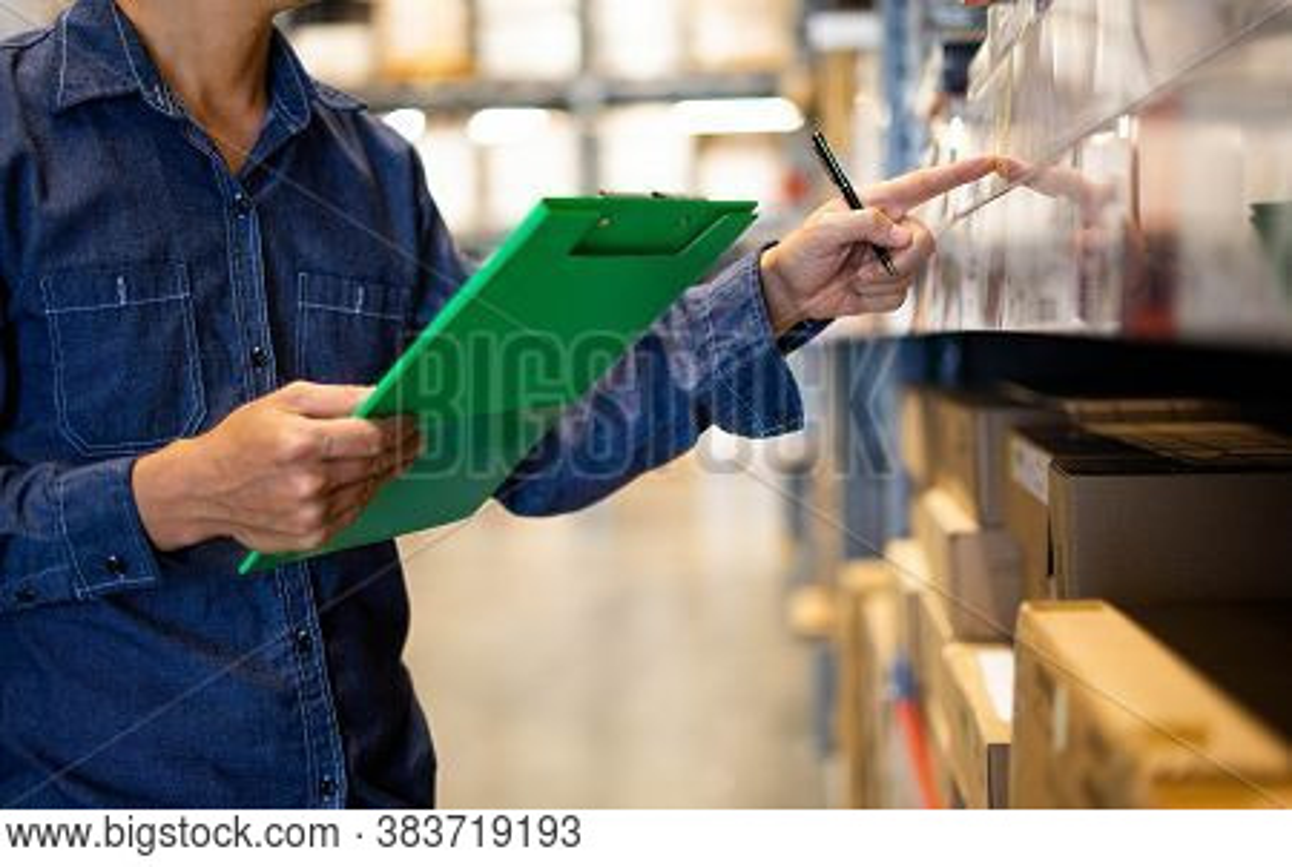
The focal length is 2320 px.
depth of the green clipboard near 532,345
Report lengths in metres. 1.429 metres
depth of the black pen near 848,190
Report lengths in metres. 1.492 metres
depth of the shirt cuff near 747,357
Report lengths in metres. 1.591 metres
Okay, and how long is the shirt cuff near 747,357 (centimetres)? 11.7 centimetres
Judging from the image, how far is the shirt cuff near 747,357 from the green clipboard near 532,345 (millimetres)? 214 millimetres
